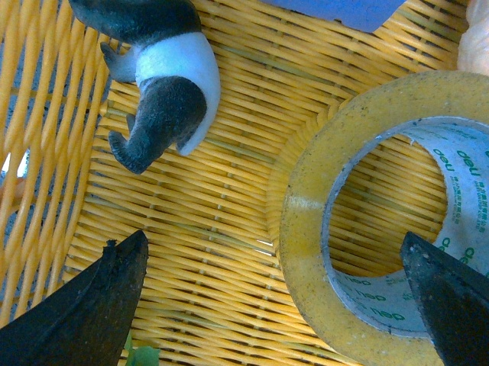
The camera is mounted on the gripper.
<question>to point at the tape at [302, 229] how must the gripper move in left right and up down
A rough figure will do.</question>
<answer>0.01 m to the right, then 0.00 m up</answer>
